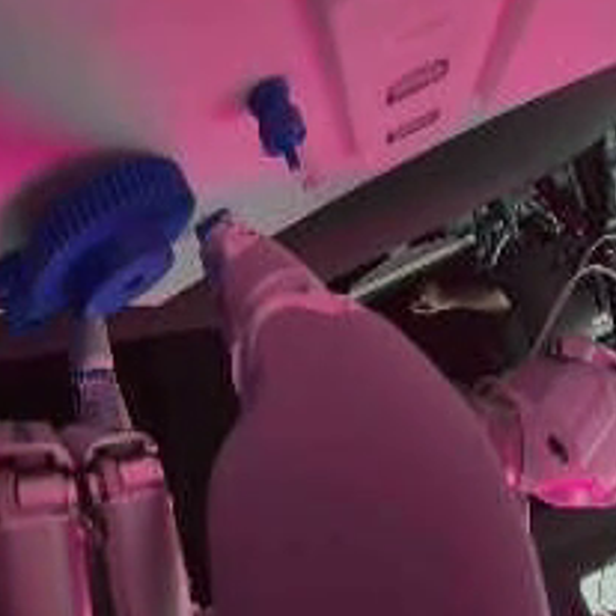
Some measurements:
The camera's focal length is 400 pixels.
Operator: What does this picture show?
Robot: It shows a close view of robot fingers near blue plastic parts on a pink-lit surface.
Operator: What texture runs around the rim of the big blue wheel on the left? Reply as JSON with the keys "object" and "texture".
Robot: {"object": "big blue wheel", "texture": "ridged teeth"}
Operator: how far away is the gear near x=93, y=245 from the camera in this shot
Robot: 0.111 m
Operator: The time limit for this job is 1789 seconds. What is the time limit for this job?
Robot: The time limit is 1789 seconds.
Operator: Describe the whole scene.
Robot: Robot fingers reach toward a pale surface lit in strong pink, where there is a toothed blue wheel and a smaller blue part. Beyond the edge of the surface, the background is dark and cluttered, with cables and other equipment.
Operator: Work out which of the spot at x=117, y=105 and the spot at x=331, y=159 is closer to the camera.
Robot: the spot at x=117, y=105
Operator: What's the depth of the spot at x=87, y=260 in this frame?
Robot: 0.112 m
Operator: what is distance of the spot at x=513, y=40 to the camera
Robot: 0.136 m
